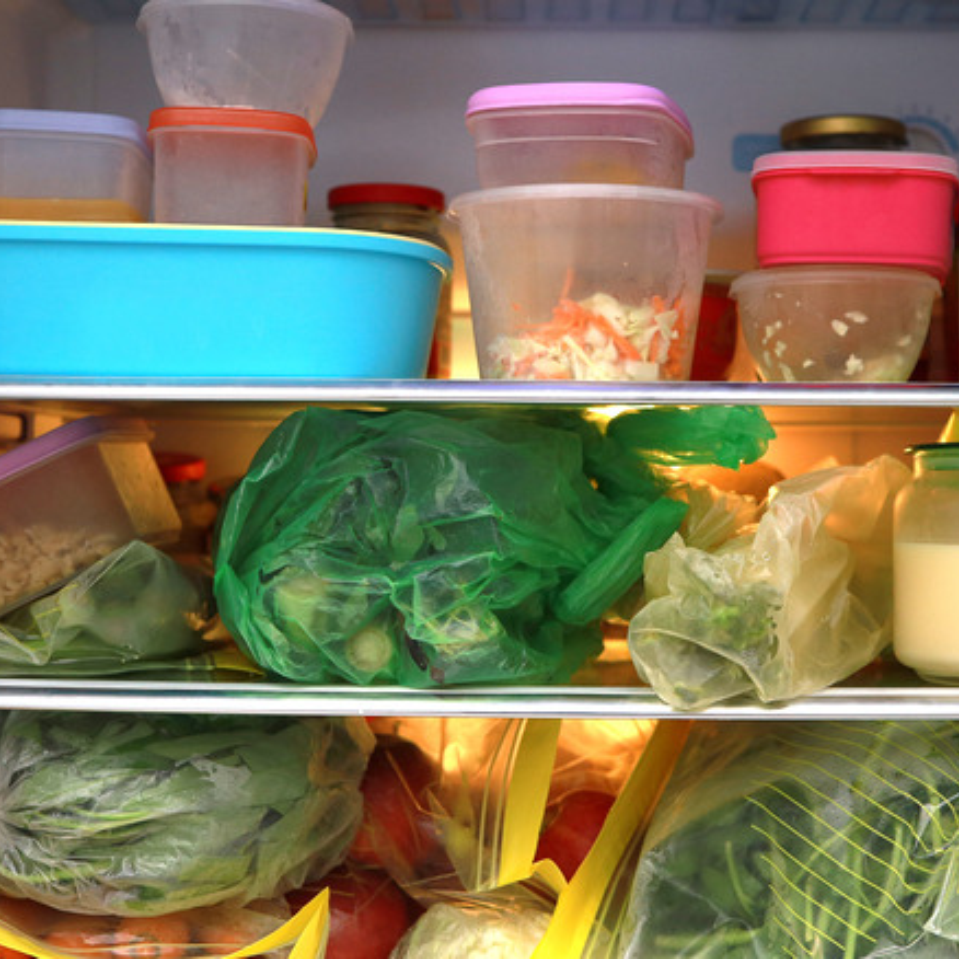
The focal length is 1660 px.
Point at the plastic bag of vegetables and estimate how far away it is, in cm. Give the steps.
Position in the image: (452, 539)
Endpoints: (215, 587), (763, 447)
Size in the image = √((763 - 215)² + (587 - 447)²) = 566 px
Real size ≈ 23.3 cm
Distance = focal length × real size / size in the image = 1660 × 23.3 / 566 = 68.3 cm
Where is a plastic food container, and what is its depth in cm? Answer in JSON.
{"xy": [174, 301], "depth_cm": 67.4}
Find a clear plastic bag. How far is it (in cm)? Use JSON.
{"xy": [143, 802], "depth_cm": 66.5}
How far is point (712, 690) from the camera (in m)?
0.650
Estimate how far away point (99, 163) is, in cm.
71.0
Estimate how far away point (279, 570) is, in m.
0.675
